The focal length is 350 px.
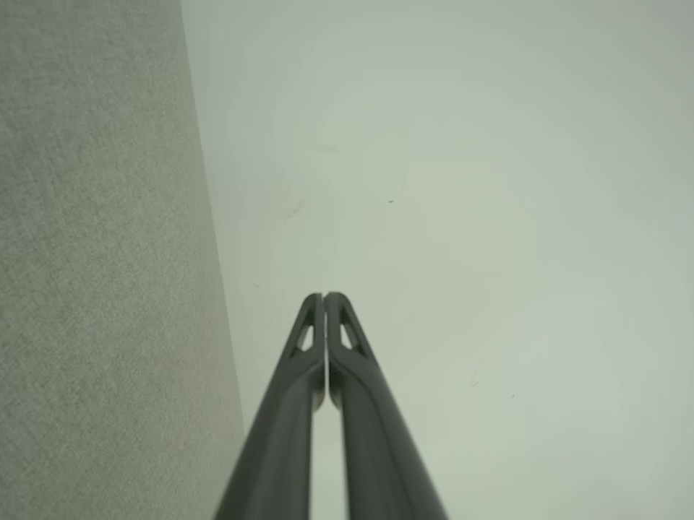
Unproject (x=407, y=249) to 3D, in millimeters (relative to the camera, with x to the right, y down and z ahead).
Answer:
(113, -19, 676)

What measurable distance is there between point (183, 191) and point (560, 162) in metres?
0.60

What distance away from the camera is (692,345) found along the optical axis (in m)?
0.69

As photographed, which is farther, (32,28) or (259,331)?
(259,331)

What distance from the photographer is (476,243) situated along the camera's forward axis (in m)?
0.68

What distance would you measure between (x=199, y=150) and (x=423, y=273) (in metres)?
0.48

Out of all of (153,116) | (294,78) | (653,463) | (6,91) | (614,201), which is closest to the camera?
(6,91)

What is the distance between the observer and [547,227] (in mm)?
665

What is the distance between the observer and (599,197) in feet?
2.10

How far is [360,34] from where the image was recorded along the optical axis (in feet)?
1.67

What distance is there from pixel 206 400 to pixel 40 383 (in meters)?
0.22

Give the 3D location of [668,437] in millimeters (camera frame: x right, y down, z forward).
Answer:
(722, 398, 791)

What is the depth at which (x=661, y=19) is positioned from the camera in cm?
51.2

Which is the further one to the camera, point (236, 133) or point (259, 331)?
point (259, 331)

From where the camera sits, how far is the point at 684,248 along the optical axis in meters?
0.66

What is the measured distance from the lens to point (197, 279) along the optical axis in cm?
32.3

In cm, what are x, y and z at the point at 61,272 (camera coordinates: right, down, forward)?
(-13.2, 0.6, 15.0)

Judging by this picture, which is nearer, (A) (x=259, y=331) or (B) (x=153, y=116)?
(B) (x=153, y=116)

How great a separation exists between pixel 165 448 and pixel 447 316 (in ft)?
2.02

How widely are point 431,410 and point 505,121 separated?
24.97 inches

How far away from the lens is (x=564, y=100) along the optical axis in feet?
1.86

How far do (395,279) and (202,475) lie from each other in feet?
1.58

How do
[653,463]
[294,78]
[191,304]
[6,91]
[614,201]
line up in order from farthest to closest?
[653,463] > [614,201] > [294,78] > [191,304] > [6,91]
